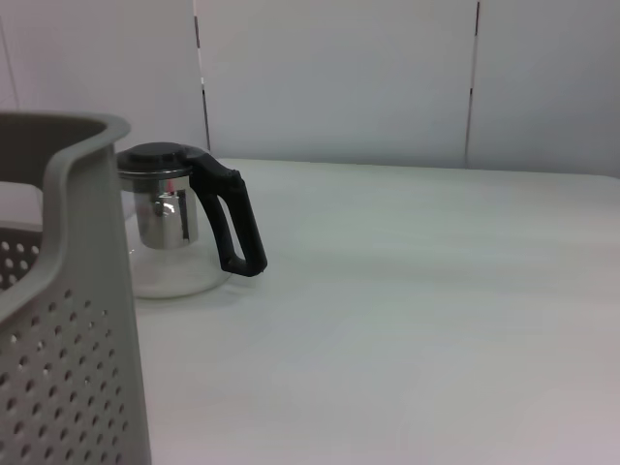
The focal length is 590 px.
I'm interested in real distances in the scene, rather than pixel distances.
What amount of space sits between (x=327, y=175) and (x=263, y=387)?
46.3 centimetres

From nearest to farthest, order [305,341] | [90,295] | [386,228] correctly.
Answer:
1. [90,295]
2. [305,341]
3. [386,228]

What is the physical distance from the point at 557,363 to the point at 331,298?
179mm

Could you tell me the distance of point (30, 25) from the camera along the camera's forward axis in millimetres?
791

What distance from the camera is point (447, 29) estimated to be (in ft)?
2.517

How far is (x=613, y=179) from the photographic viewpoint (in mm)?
764

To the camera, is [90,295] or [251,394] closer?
[90,295]

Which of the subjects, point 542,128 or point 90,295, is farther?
point 542,128

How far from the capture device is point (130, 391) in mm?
281

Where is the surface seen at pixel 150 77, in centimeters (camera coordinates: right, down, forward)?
(-20.8, -21.5, 80.6)

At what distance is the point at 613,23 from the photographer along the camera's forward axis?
2.378 feet

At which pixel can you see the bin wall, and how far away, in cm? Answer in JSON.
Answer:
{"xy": [67, 321], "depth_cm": 22.6}

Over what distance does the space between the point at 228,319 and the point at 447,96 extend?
0.489 meters

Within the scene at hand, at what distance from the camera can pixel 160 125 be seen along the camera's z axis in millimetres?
839

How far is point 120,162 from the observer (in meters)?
0.477

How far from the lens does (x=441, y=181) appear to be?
2.557 feet

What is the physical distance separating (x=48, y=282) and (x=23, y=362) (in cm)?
3.1

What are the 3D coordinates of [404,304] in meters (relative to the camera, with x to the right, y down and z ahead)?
(0.083, 0.056, 0.487)
